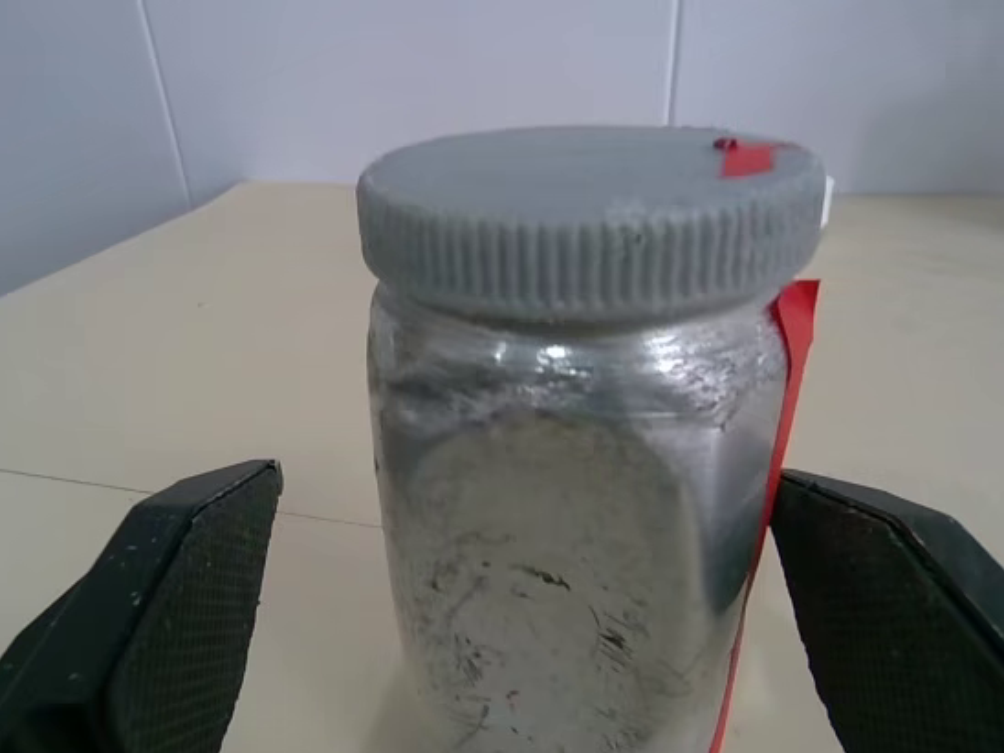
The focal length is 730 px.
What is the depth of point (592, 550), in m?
0.078
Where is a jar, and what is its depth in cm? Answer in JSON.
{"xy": [578, 605], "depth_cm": 8.3}
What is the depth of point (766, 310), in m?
0.070
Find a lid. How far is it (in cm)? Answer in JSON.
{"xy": [590, 209], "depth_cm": 5.9}
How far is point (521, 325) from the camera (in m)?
0.066
